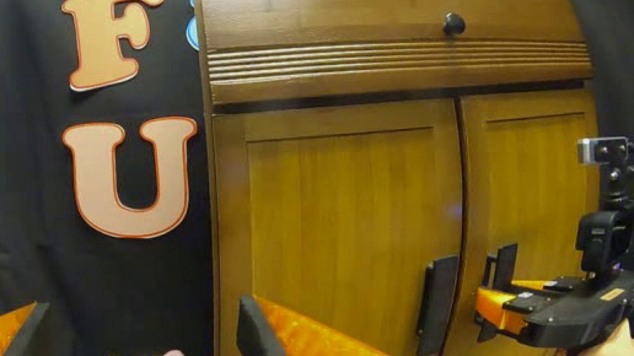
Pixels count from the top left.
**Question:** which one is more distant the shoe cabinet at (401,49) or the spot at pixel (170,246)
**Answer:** The spot at pixel (170,246), it's more distant.

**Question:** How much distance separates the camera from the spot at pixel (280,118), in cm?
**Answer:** Roughly 39.8 centimeters from the viewpoint.

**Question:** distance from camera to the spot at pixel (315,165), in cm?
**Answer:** Its depth is about 41.2 centimeters.

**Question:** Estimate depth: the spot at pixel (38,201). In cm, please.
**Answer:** Looks like 78.5 centimeters.

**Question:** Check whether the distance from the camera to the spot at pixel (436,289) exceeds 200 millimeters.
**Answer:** yes

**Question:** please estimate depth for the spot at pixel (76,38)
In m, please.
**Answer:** 0.787 meters.

